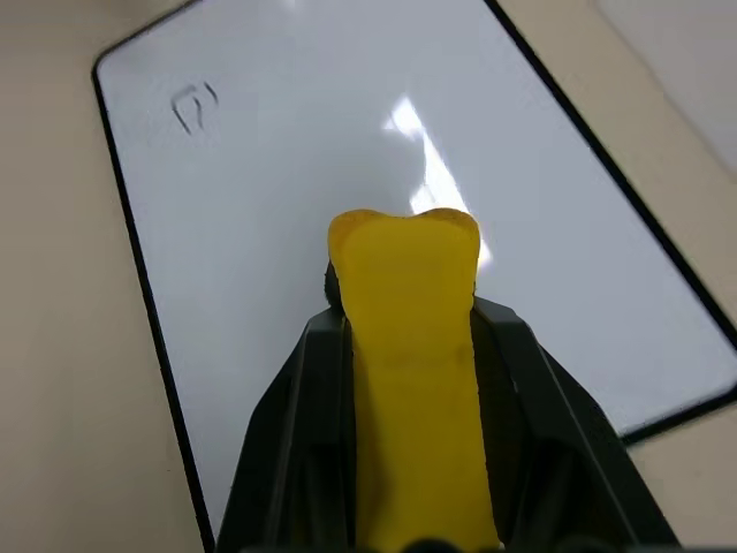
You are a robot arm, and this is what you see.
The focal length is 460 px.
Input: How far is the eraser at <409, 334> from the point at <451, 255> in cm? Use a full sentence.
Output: distance from the eraser at <409, 334> to the point at <451, 255> is roughly 1.9 cm
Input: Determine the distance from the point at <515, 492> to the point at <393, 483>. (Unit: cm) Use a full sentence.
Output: The direct distance between the point at <515, 492> and the point at <393, 483> works out to 2.0 cm.
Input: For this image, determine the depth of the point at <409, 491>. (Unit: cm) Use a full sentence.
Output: The camera sees the point at <409, 491> at a depth of 7.6 cm.
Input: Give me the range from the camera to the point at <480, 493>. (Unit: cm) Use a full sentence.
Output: The point at <480, 493> lies at roughly 7.6 cm from the camera.
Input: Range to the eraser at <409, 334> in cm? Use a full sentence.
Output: Seen from the camera, the eraser at <409, 334> lies at a depth of 8.5 cm.
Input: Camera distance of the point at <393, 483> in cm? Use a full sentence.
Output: The photo places the point at <393, 483> at a depth of 7.7 cm.
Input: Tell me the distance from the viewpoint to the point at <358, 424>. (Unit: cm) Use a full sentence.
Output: From where the picture was taken, the point at <358, 424> is about 8.0 cm away.
